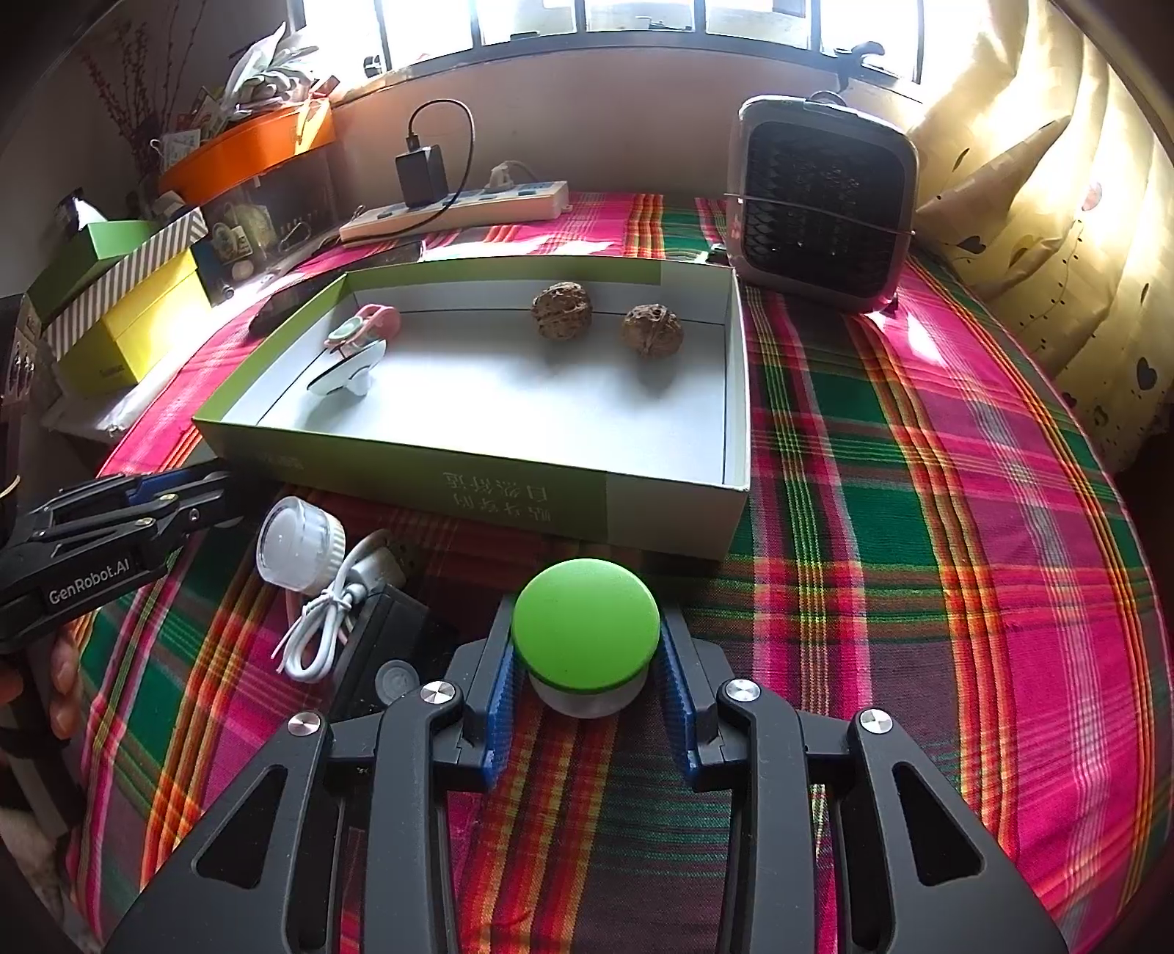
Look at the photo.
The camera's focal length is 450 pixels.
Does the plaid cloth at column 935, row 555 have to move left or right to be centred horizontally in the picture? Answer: left
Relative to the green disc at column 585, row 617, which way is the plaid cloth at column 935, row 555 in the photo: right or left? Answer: right
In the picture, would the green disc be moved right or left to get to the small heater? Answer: right
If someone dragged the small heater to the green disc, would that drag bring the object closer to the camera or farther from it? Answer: closer
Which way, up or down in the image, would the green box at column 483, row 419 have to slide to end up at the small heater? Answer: up
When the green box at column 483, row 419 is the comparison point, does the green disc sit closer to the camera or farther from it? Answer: closer
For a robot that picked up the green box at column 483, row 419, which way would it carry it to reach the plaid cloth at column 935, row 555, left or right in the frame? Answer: right
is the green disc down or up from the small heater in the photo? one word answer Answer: down
